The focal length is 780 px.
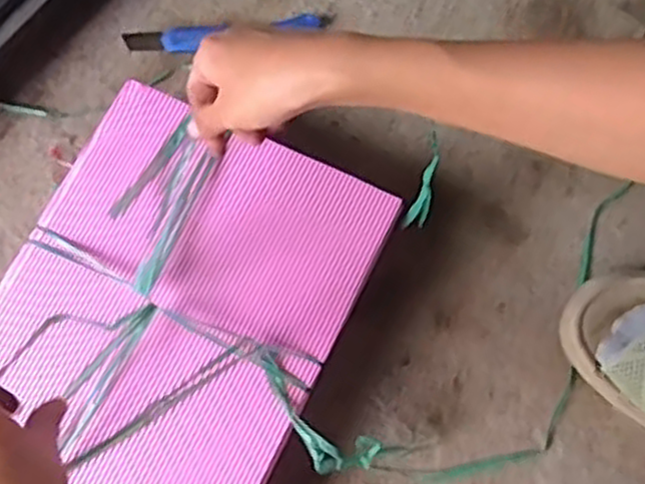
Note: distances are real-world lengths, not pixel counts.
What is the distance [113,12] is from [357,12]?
21.4 cm

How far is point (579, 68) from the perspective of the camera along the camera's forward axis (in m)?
0.330

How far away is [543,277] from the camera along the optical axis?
0.615 metres

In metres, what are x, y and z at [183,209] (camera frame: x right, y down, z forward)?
(-0.098, -0.023, 0.570)

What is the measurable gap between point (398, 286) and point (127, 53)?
1.011 ft

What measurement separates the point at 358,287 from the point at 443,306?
0.305ft

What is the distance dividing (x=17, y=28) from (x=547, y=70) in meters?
0.481

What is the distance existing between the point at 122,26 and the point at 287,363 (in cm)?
34.5

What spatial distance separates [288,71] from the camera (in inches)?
14.81

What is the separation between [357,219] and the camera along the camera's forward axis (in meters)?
0.572

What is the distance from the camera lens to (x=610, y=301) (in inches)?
22.14

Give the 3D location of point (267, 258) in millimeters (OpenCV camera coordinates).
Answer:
(-38, 11, 569)

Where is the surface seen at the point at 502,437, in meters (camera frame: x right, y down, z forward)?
(0.140, 0.151, 0.592)

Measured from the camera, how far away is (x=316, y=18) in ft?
2.205

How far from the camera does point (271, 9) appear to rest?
0.689 m

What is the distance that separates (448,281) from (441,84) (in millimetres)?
295

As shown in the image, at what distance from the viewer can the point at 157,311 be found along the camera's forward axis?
1.776 feet

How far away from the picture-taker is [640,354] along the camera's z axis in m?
0.545
